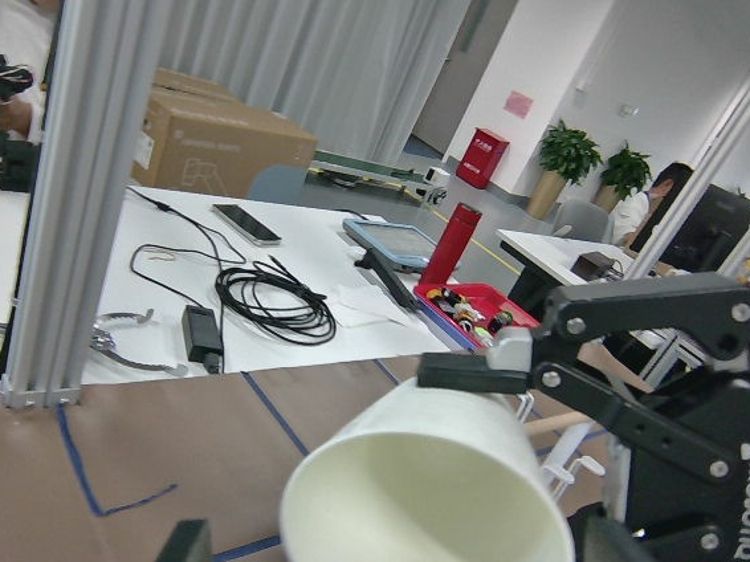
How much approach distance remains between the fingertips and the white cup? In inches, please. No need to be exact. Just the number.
2

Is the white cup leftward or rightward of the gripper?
right

